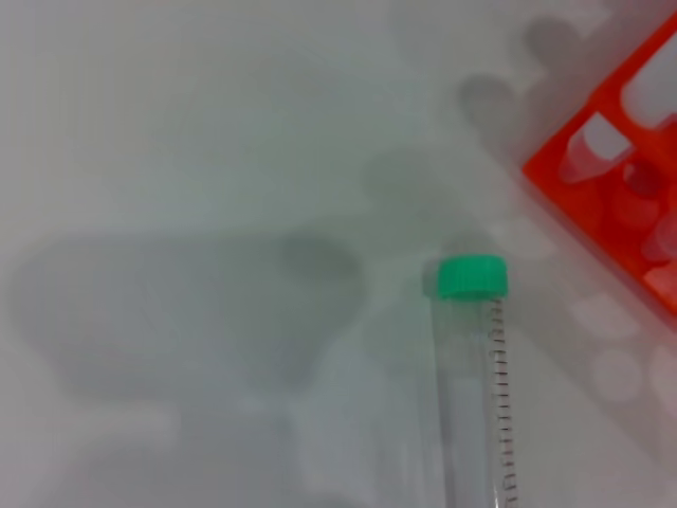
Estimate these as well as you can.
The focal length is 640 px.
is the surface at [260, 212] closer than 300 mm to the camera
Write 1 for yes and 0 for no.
1

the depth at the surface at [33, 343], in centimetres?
19.0 cm

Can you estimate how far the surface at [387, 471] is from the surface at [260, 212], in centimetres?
8.9 cm

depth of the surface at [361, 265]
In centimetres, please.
20.7 cm

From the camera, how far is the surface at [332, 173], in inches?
8.4 in

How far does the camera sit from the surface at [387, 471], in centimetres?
19.3 cm

